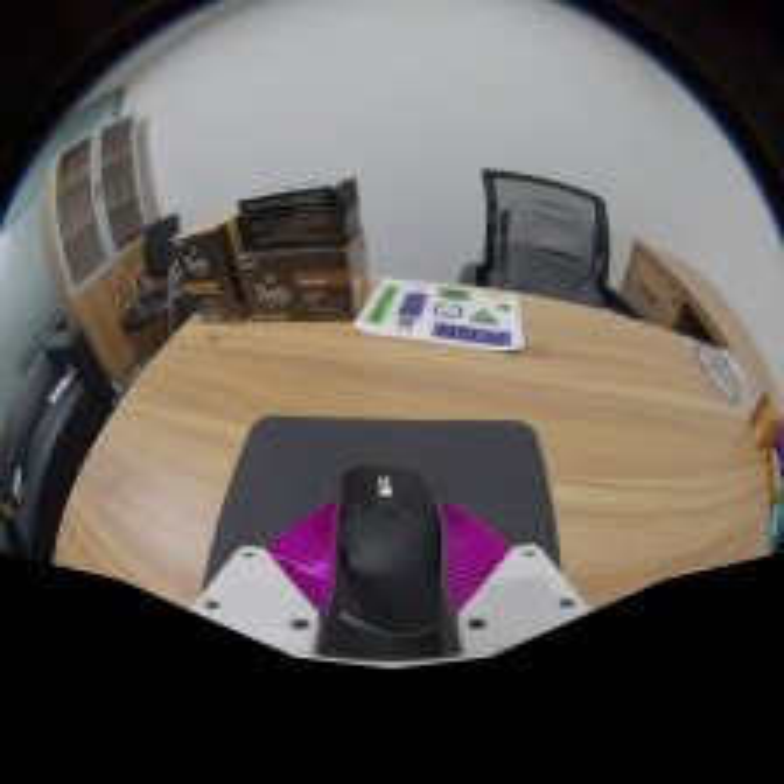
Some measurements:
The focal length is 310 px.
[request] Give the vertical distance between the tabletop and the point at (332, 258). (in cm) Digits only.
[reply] 8.8
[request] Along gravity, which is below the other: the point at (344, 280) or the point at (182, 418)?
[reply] point at (182, 418)
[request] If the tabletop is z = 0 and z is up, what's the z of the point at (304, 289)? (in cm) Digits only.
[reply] 5.0
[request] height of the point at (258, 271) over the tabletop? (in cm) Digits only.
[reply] 7.9
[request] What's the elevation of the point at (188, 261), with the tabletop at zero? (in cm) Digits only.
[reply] 11.2
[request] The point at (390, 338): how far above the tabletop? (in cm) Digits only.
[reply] 0.0
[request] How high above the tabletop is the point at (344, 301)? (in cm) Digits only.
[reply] 3.1
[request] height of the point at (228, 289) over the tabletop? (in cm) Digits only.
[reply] 6.0
